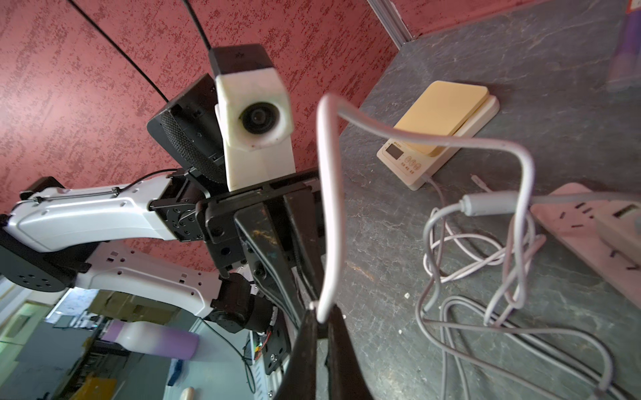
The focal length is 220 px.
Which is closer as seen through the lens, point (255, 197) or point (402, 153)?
point (255, 197)

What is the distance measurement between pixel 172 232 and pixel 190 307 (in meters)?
0.209

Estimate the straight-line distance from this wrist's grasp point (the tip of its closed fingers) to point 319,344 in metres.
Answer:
0.340

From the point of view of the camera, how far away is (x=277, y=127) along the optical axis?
12.9 cm

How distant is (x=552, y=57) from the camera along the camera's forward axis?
31.8 centimetres

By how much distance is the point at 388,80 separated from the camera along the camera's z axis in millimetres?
638

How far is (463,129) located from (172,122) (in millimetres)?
384

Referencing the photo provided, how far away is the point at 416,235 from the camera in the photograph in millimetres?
344

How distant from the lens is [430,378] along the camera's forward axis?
0.250m

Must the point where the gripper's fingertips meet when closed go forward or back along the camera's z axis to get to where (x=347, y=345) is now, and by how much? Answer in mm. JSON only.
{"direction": "back", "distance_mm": 21}

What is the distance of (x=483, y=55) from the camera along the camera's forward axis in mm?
417

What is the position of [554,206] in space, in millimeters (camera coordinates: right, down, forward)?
(233, 9, 219)

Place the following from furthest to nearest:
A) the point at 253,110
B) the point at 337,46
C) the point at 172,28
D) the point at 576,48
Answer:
the point at 337,46
the point at 172,28
the point at 576,48
the point at 253,110

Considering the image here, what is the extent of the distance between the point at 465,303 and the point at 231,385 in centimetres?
51.0

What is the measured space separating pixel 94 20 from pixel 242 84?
0.641 m

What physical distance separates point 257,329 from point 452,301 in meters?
0.374

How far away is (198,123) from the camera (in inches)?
7.47

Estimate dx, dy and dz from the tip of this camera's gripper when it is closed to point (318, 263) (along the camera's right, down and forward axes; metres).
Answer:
(0.001, -0.015, 0.032)

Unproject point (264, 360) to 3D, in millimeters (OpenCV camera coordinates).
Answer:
(-103, 306, 447)

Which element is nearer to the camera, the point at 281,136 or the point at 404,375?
the point at 281,136

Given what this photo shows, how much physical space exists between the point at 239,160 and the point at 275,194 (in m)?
0.034

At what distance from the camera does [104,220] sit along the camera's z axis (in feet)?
0.834

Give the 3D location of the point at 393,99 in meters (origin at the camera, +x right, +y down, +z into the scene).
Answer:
(0.197, -0.231, 0.575)

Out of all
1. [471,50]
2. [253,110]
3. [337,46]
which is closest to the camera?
[253,110]

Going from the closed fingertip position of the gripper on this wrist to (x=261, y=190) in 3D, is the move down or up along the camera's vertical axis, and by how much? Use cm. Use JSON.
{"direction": "up", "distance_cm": 5.4}

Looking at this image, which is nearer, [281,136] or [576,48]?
[281,136]

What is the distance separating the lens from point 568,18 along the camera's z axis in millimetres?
329
